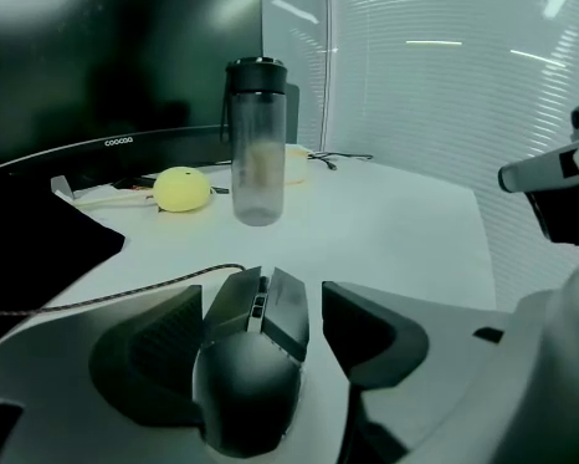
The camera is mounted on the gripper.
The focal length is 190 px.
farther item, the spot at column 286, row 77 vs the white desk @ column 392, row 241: the white desk @ column 392, row 241
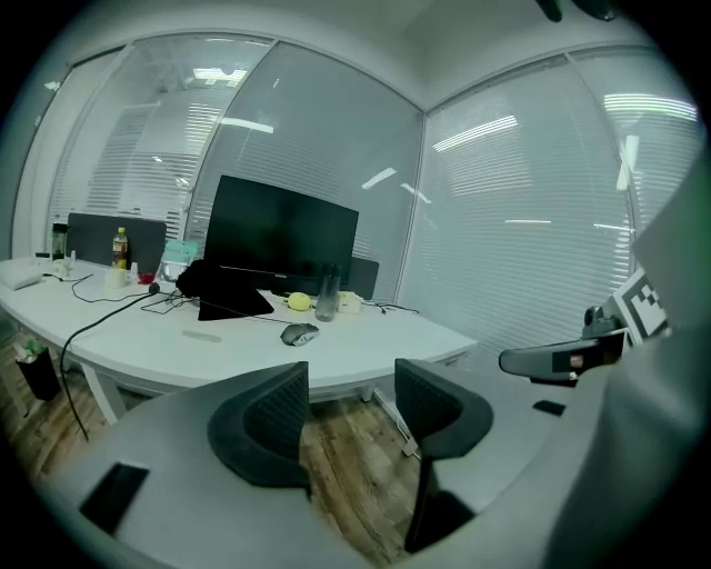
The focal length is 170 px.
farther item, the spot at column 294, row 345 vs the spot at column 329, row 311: the spot at column 329, row 311
